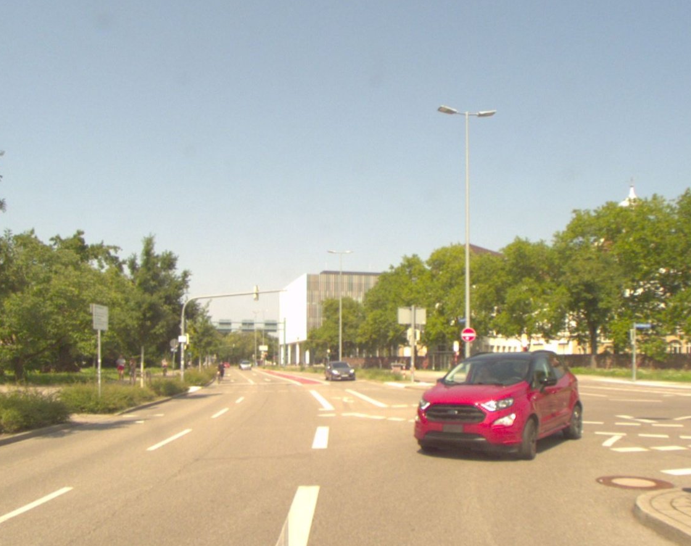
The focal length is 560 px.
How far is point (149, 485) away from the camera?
7.04 meters

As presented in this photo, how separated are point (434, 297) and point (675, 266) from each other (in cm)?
2759

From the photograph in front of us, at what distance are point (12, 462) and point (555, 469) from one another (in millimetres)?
8888

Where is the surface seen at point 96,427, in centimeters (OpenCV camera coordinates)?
(-650, 398, 1353)

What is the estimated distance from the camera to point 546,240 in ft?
233

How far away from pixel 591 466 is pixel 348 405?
41.1 feet

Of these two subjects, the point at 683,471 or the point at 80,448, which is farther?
the point at 80,448

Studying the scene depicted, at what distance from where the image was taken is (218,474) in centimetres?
782

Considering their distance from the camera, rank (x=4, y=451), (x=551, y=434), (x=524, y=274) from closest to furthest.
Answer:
(x=551, y=434), (x=4, y=451), (x=524, y=274)

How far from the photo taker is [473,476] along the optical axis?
7.73 metres

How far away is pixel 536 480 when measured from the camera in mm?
7495

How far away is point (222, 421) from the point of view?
14938mm

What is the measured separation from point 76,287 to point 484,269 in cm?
5374

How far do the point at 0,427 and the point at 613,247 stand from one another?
6089cm

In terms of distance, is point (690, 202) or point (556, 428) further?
point (690, 202)

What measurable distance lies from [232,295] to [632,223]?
4599 cm

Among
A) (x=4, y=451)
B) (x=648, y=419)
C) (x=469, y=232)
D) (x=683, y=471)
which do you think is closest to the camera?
(x=683, y=471)

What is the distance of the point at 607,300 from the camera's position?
157 ft

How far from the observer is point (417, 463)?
8.82 meters

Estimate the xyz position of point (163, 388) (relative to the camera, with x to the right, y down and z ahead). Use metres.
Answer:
(-7.90, 4.96, 22.89)

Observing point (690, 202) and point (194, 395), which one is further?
point (690, 202)

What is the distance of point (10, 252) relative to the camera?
34.6ft

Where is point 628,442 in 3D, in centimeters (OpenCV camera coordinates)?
(535, 329, 1096)
